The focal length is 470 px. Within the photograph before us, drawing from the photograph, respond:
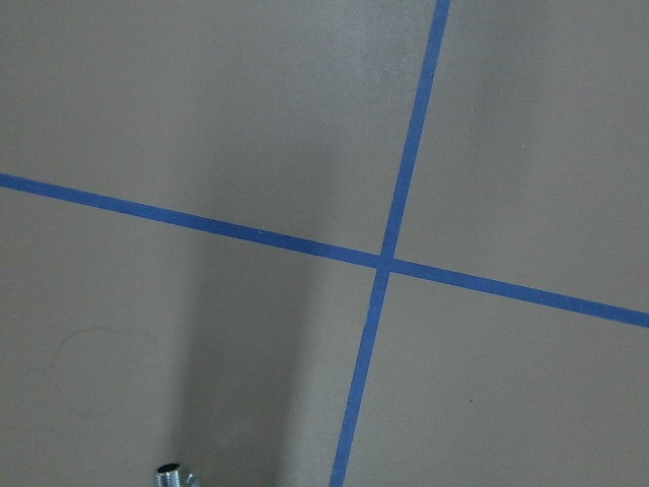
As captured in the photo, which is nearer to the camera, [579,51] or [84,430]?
[579,51]

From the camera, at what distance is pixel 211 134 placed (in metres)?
0.350

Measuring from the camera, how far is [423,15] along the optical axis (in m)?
0.341

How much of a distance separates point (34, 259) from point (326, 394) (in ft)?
0.803

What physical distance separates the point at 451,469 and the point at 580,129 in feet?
0.866

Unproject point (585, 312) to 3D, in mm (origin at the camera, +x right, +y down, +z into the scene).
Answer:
(188, 51, 337)

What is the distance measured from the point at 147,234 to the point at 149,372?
10.5 cm

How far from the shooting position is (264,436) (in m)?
0.350

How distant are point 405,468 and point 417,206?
0.193 metres

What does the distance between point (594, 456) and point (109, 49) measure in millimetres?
469

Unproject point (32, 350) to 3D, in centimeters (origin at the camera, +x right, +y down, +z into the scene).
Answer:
(-22.5, 8.4, 35.9)

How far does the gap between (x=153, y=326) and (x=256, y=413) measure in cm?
10.1

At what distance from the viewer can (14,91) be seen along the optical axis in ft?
1.173

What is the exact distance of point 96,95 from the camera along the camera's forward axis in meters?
0.354

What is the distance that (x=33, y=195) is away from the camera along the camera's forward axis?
0.357 metres

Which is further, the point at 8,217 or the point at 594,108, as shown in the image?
the point at 8,217

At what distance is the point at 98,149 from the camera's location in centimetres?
35.5

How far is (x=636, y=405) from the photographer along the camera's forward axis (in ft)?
1.101

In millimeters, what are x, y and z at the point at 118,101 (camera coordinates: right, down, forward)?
(-156, -106, 353)

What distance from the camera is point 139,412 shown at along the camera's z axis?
355 millimetres
